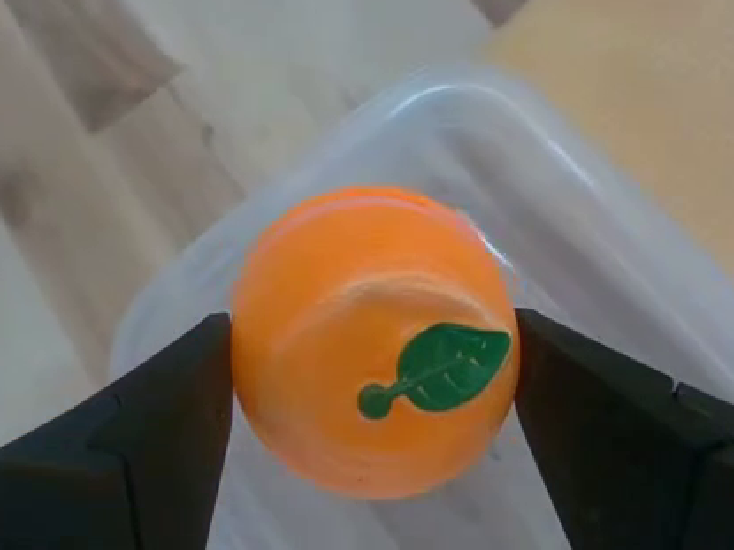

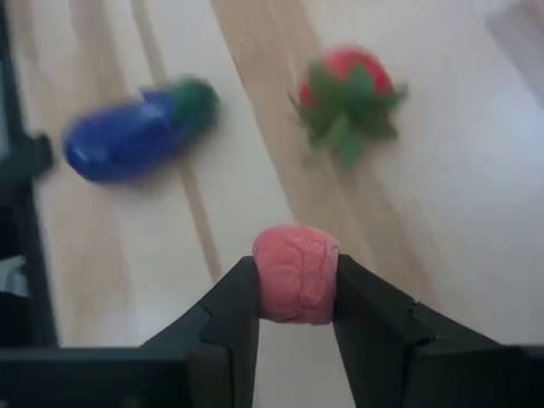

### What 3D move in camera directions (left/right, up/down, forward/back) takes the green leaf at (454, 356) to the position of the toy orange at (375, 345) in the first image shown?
Left 1.2 cm / up 0.2 cm / back 0.0 cm.

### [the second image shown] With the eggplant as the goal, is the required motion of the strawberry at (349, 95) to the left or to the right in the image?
Left.

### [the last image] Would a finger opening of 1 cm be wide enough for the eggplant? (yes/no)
No.

